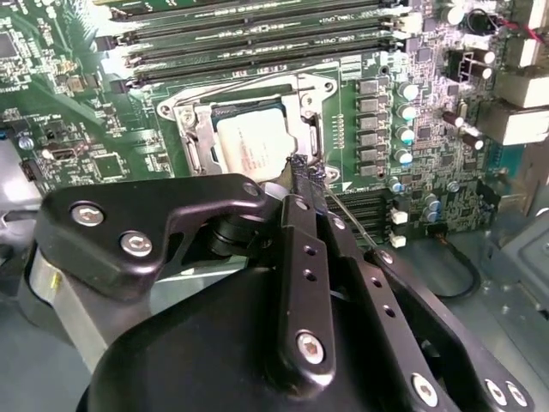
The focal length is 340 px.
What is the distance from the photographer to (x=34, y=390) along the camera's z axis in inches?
7.47

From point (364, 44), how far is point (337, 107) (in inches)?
1.42

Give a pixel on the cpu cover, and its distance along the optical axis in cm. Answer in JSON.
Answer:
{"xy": [307, 112], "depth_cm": 19.7}

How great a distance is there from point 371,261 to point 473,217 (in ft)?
0.560

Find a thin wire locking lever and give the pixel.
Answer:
(357, 222)

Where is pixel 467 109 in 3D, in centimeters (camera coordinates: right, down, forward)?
(11.6, -5.7, 20.2)

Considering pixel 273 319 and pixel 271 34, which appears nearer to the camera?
pixel 273 319

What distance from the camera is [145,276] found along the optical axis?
66mm

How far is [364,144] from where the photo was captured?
20.4cm

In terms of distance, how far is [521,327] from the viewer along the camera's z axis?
179 mm

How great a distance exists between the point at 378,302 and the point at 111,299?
2.41 inches

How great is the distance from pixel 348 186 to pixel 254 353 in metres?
0.175

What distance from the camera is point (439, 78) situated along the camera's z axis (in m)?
0.192

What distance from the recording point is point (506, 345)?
17.5 centimetres

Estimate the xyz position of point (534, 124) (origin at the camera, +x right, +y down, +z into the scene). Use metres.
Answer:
(0.139, -0.042, 0.178)

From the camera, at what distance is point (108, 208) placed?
0.074 meters

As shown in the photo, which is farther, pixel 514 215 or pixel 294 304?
pixel 514 215

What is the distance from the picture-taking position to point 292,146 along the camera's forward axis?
202 mm

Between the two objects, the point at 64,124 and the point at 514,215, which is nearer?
the point at 64,124
